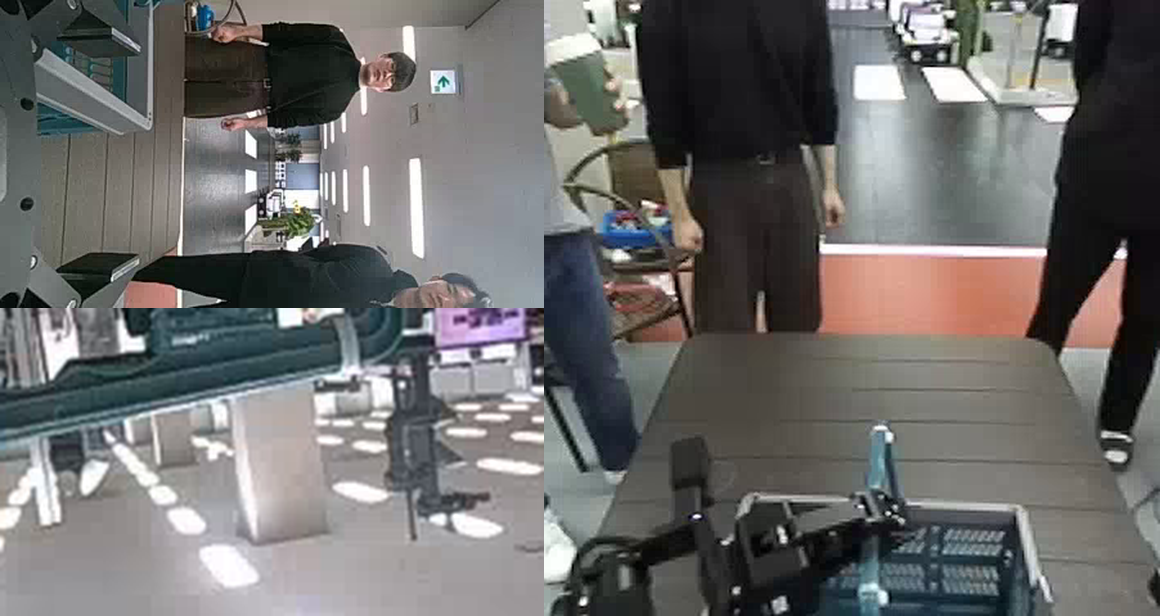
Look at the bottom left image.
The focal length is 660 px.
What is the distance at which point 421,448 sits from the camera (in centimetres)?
242.6

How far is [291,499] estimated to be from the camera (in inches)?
247.11

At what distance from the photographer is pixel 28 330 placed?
2.628 metres

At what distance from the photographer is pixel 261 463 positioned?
6.196 meters

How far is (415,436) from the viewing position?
7.991ft

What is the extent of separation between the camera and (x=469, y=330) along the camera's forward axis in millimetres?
2100

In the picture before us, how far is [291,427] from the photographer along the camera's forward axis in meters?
6.301

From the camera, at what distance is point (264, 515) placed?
6.191 meters
